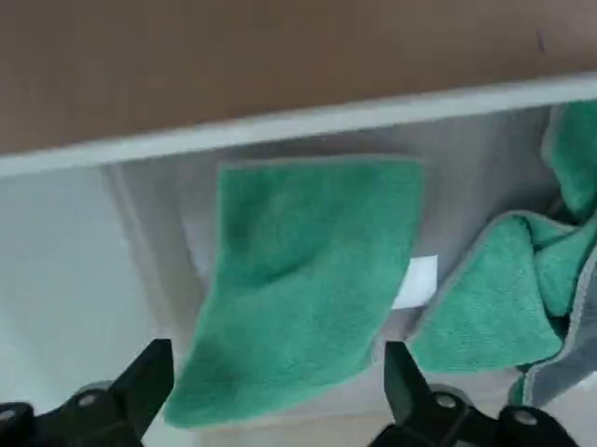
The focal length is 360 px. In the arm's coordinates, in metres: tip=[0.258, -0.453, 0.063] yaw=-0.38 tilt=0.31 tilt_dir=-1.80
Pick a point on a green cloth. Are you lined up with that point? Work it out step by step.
Green cloth: at (315, 237)
Going straight down, the gripper lands at: (281, 298)
Error right in the picture ≈ 0.018 m
Error up in the picture ≈ 0.028 m
Picture right, in the arm's axes = (cos(yaw), sin(yaw)) = (cos(-0.38), sin(-0.38)) = (0.929, -0.371)
Picture up, in the arm's axes = (-sin(yaw), cos(yaw)) = (0.371, 0.929)
Move = error right × picture right + error up × picture up = 0.018 × (0.929, -0.371) + 0.028 × (0.371, 0.929) = (0.027, 0.019) m
New position = tip + move = (0.258, -0.453) + (0.027, 0.019) = (0.285, -0.434) m
Distance to move = √(0.027² + 0.019²) = 0.033 m
Lined up (within 0.02 m)? 0.033 ≥ 0.02, so no
